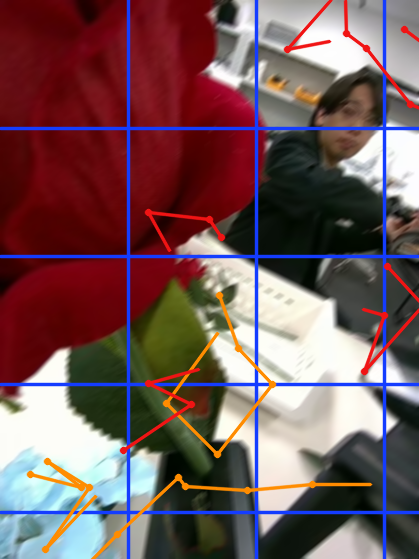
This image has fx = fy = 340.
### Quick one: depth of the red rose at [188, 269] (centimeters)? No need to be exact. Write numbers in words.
sixty-seven centimetres

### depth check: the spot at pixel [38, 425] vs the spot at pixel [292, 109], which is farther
the spot at pixel [292, 109]

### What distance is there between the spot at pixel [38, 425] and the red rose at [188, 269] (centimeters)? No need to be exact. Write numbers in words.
thirty-seven centimetres

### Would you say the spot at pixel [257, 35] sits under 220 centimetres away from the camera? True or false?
false

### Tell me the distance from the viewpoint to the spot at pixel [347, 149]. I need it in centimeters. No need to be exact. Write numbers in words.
ninety-eight centimetres

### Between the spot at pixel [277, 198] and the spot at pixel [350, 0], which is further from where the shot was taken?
the spot at pixel [350, 0]

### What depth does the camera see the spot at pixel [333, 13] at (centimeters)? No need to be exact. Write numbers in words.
four hundred fifty-six centimetres

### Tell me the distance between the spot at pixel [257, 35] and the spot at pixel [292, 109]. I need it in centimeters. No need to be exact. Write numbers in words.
one hundred sixteen centimetres

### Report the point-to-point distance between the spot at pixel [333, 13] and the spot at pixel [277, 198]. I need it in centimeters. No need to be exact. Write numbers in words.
five hundred fifteen centimetres

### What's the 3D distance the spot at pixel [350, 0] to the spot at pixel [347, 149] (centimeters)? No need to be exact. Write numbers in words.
five hundred three centimetres

